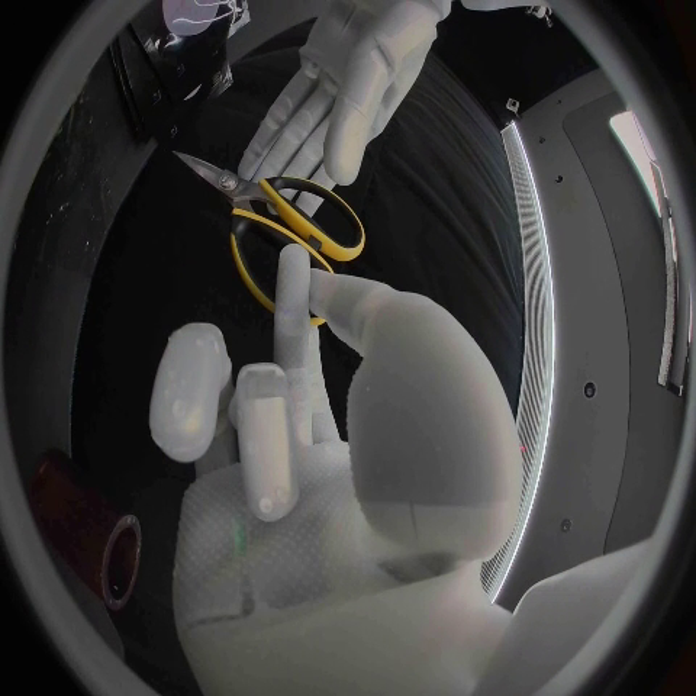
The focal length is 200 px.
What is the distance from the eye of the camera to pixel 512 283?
96.9 cm

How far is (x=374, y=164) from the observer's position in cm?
54.8

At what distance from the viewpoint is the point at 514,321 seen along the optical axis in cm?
96.3

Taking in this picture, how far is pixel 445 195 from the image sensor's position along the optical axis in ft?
2.281

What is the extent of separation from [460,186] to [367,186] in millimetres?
608

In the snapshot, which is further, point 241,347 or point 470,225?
point 470,225

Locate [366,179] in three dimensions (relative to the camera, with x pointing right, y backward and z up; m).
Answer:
(0.076, -0.534, 0.428)

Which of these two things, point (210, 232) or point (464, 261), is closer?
point (210, 232)

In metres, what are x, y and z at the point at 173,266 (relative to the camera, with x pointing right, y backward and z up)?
(-0.385, -0.332, 0.148)

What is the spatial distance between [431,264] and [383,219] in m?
0.228

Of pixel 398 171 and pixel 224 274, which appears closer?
pixel 224 274

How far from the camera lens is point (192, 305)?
0.355 m

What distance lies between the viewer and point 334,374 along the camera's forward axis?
19.86 inches

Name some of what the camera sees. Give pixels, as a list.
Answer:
- scissors [297, 224]

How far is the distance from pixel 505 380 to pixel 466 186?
90.2 centimetres

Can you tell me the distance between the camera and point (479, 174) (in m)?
0.859

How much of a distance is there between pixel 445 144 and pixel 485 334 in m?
0.823

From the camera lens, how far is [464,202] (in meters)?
0.759
